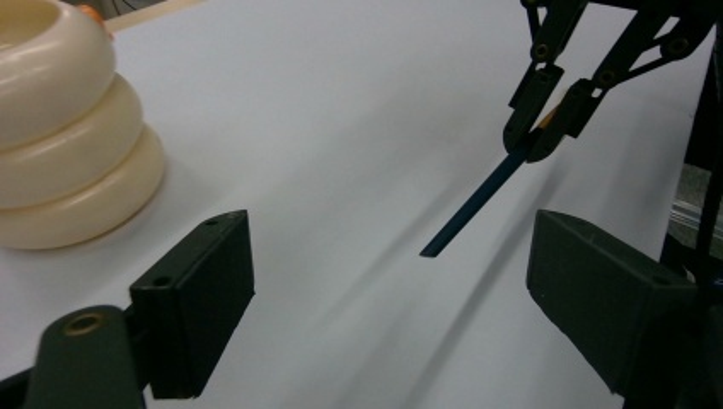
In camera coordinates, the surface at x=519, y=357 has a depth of 167 mm.
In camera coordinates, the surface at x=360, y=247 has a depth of 206 mm.
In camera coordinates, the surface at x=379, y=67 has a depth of 343 mm.
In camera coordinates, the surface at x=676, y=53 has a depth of 131 mm.
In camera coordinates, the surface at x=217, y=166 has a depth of 248 mm.
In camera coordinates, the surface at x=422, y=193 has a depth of 235 mm.
